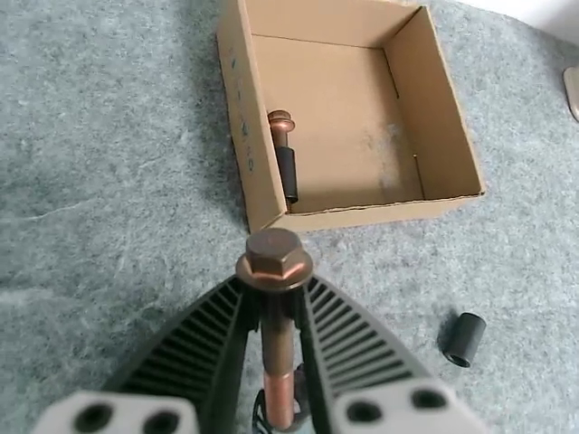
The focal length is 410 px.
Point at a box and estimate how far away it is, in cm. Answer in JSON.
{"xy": [355, 68], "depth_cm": 33.0}
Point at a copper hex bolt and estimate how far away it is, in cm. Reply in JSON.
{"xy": [274, 266], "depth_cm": 10.7}
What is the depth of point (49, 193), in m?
0.217
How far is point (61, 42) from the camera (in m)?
0.244
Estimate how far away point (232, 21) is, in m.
0.253
